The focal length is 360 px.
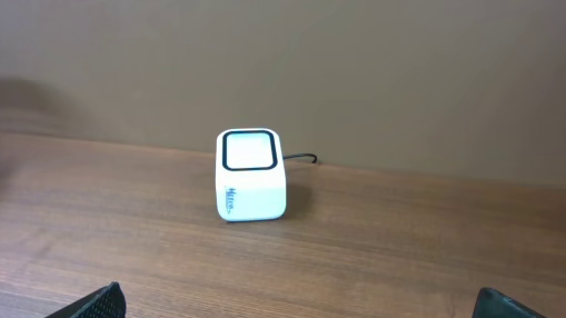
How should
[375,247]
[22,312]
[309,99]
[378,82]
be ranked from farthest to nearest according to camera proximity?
[309,99], [378,82], [375,247], [22,312]

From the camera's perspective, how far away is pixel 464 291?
35.5 centimetres

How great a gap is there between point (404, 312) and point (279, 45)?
1.422 ft

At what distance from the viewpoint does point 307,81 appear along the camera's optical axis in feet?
1.967

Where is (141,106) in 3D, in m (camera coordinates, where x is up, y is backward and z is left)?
(0.099, -0.697, 0.266)

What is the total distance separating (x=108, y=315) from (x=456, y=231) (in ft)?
1.496

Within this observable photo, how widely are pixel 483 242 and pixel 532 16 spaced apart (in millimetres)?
319

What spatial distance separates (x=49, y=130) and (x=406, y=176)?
72.6 cm

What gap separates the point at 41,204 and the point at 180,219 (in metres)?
0.212

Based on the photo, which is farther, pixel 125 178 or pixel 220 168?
pixel 125 178

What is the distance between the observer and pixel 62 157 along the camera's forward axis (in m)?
0.678

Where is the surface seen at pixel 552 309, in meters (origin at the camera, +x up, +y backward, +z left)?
(-0.147, -0.332, -0.263)

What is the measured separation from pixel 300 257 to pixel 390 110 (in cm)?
30.2

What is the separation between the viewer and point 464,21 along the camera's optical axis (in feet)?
1.662

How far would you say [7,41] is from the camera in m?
0.711

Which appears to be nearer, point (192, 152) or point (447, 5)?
point (447, 5)

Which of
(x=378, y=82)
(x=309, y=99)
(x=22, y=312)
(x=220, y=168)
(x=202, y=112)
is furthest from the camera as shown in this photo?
(x=202, y=112)

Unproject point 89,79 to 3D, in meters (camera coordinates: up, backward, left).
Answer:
(0.150, -0.701, 0.365)

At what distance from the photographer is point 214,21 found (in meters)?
0.598

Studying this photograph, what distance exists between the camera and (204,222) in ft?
1.561

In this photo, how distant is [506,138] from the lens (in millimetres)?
556

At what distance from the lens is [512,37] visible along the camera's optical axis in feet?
1.638

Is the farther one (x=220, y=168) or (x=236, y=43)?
(x=236, y=43)
